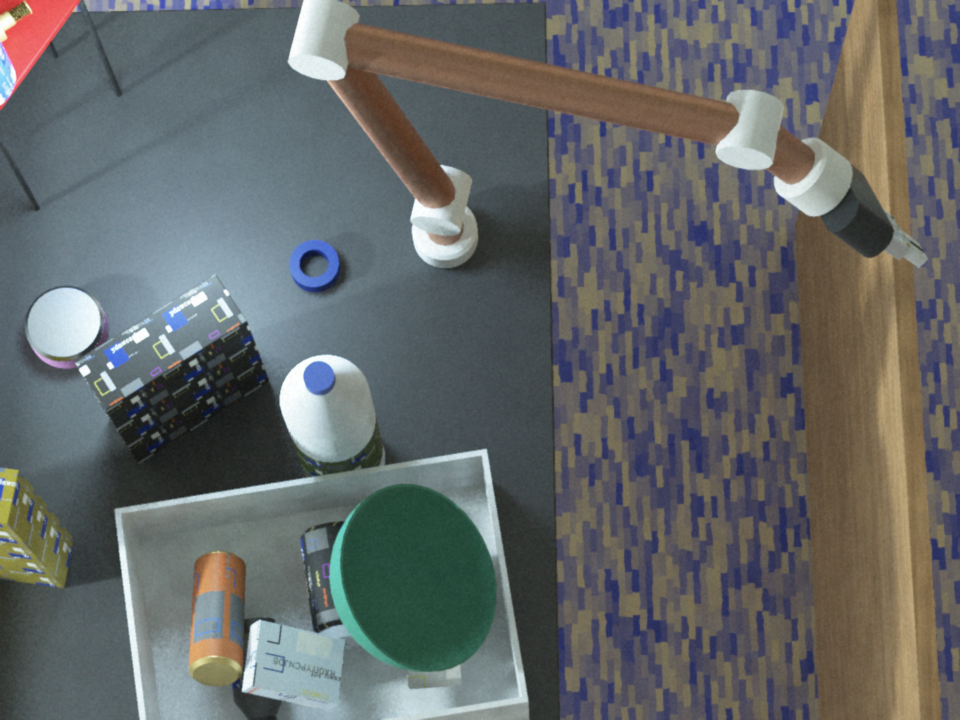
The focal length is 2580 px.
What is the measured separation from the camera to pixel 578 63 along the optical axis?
3.698 metres

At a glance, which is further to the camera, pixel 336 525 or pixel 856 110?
pixel 856 110

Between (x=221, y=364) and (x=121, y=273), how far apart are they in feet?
0.784

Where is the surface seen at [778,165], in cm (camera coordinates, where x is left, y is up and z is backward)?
(-27.9, 18.2, -240.5)

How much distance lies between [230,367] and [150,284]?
20.1cm

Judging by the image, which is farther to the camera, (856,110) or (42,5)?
(856,110)

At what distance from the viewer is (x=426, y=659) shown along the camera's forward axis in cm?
254.1

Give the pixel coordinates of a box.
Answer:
(294, 665)

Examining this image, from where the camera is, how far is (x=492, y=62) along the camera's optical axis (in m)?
2.343

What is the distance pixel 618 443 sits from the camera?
3.533 meters

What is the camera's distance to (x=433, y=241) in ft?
9.048

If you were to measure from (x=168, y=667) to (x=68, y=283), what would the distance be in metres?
0.439

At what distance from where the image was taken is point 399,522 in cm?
258.5

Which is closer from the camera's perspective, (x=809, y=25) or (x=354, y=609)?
(x=354, y=609)

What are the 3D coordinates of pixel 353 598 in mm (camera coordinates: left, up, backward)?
(125, -236, -2548)

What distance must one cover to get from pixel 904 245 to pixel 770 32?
50.08 inches

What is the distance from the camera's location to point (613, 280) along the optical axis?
3.602 meters

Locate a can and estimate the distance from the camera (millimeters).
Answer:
(217, 619), 2573 millimeters

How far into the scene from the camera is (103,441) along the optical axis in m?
2.743
